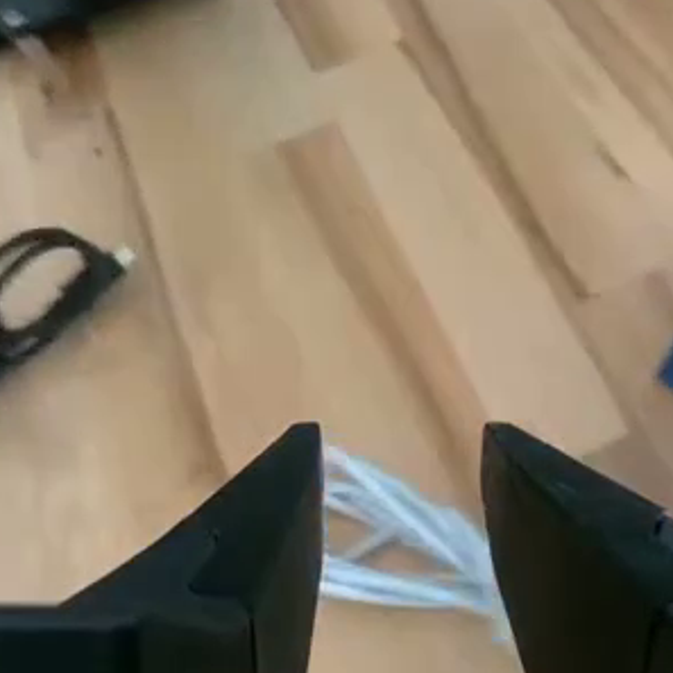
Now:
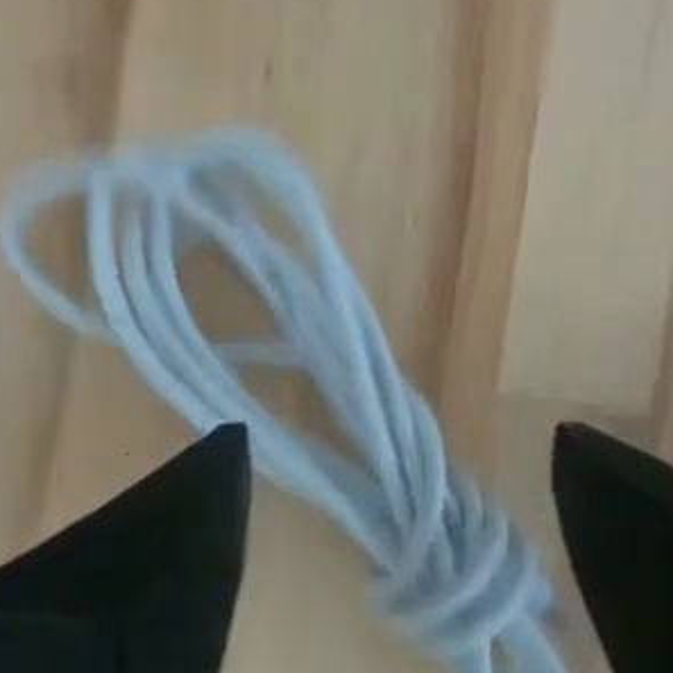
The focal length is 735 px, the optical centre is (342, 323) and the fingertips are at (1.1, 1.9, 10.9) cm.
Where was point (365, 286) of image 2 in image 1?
[399, 478]
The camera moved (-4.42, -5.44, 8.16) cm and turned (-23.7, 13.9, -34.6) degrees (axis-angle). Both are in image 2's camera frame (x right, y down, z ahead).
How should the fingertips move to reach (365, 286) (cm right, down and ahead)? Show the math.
In image 1: (399, 478)
Lens distortion: small
Without the rotation = (399, 478) rotated by (23.7, -13.9, 34.6) degrees = (219, 137)
Shift in y = 137 - 286 = -149 px
Pixels from centre = 137 - 323 = -186 px
Depth = (focal length × move down - pixels from centre × move ahead) / shift = (735 × (-5.44) - (-186) × 8.16) / (-149) = (-3998.4 - (-1517.76)) / (-149) = -2480.64 / (-149) = 16.6 cm
Right of the camera = (x - centre x) × depth / focal length = (365 - 342) × 16.6 / 735 = 0.5 cm
Down from the camera = (y - centre y) × depth / focal length = (286 - 323) × 16.6 / 735 = -0.8 cm
From the fingertips = (right, down, depth) - fingertips = (0.5, -0.8, 16.6) - (1.1, 1.9, 10.9) = (-0.6, -2.7, 5.7) cm
Between the fingers? no
